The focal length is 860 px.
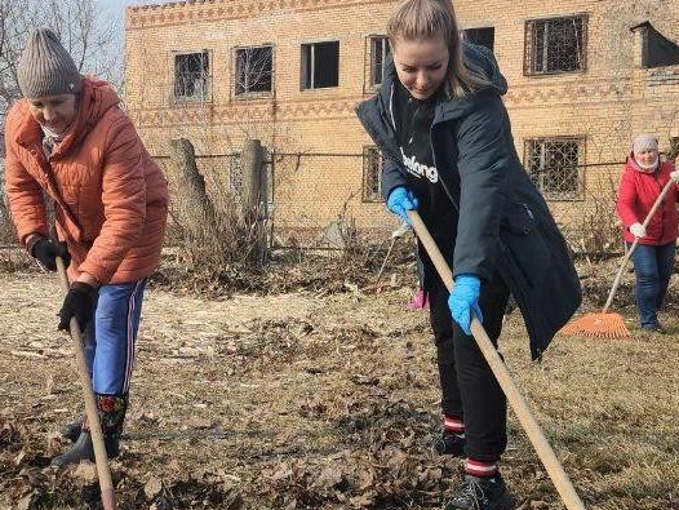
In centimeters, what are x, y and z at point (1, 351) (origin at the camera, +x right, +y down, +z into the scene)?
(-247, 71, 614)

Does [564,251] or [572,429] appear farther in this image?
[572,429]

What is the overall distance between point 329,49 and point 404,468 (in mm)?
20477

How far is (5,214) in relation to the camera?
13.8 metres

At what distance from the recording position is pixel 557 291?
9.89 ft

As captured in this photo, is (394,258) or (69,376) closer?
(69,376)

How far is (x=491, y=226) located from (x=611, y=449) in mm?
1643

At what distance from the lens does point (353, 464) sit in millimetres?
3590

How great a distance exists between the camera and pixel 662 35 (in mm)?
19262

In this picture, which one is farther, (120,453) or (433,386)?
(433,386)

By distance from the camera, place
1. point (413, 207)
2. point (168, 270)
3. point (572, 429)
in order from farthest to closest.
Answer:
point (168, 270) → point (572, 429) → point (413, 207)

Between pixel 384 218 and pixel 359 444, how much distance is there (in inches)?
613

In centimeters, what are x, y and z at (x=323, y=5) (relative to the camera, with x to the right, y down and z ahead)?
(-44, -644, 2251)

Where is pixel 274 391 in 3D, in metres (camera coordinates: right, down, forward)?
(-0.40, 0.83, 5.21)

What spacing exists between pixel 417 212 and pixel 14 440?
6.63 feet

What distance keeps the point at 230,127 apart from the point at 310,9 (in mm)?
3769

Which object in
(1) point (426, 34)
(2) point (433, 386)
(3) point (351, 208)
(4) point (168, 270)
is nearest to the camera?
(1) point (426, 34)

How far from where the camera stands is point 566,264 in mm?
3087

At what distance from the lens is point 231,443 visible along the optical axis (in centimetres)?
398

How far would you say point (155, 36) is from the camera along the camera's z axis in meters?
24.4

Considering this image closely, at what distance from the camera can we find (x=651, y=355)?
647 cm

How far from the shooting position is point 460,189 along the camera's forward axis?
3109mm

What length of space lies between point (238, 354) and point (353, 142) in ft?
52.7
